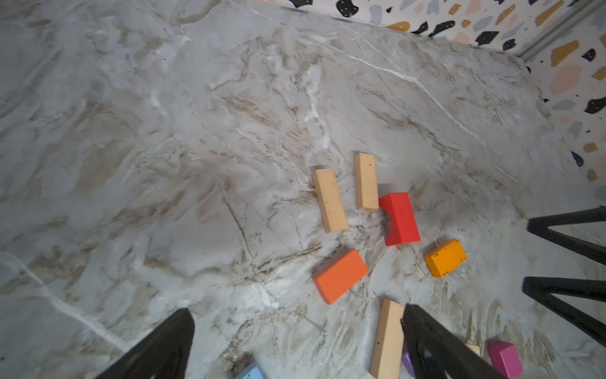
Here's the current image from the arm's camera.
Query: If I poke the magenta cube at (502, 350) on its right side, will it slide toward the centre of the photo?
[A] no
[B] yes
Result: [B] yes
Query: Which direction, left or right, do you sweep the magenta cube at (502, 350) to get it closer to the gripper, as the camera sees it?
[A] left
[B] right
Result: [A] left
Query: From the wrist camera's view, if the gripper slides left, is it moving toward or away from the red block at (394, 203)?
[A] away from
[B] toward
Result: [A] away from
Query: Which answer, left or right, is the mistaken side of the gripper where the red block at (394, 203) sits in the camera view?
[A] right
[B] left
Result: [B] left
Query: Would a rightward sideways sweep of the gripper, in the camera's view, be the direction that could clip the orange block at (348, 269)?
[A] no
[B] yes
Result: [B] yes
